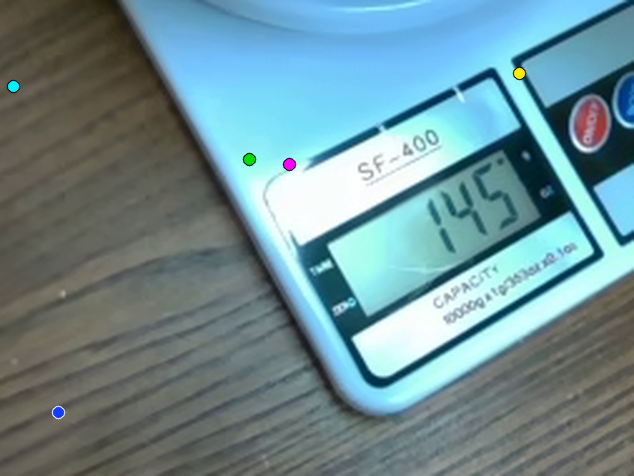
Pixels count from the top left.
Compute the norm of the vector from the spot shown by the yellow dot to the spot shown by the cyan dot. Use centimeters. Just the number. 13.4
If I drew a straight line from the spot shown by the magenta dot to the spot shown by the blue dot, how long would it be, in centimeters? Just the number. 8.1
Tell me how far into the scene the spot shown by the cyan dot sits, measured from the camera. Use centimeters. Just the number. 22.3
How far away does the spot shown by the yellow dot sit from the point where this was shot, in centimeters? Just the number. 20.6
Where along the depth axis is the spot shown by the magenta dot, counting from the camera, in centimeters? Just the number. 19.9
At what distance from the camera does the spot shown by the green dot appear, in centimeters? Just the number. 19.9
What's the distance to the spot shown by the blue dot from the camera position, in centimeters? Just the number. 20.0
